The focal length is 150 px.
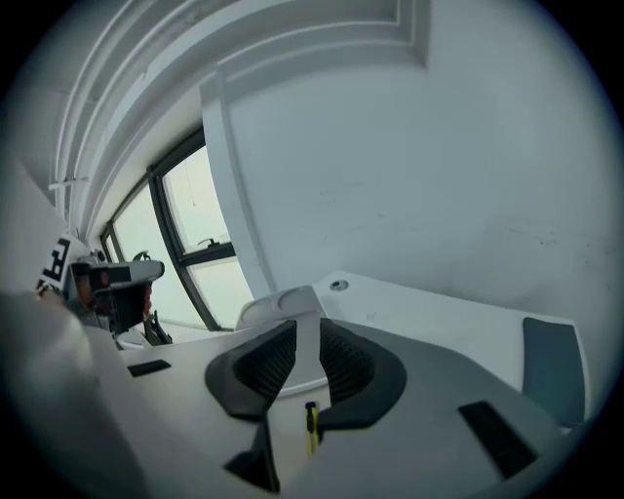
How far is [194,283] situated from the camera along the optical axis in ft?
3.741

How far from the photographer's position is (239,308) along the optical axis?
117.8cm

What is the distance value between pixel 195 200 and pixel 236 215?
0.681 m

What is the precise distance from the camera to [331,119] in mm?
452

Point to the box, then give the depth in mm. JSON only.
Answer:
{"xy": [280, 304], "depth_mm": 336}

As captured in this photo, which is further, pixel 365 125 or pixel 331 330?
pixel 365 125

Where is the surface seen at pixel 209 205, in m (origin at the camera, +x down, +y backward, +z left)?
(-0.296, -0.908, 0.732)

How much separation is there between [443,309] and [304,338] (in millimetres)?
329

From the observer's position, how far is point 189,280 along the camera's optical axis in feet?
3.628

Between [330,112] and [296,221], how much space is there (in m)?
0.453

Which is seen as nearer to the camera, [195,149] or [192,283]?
[195,149]

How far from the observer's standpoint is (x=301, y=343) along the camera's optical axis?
0.222 metres

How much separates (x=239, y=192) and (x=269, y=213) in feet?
0.505

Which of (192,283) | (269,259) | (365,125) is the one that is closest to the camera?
(365,125)

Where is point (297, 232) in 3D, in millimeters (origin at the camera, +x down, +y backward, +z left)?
(-59, -607, 58)

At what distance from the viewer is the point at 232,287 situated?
1.108 metres

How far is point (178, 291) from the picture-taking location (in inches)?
48.91

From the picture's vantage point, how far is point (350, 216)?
1.841ft
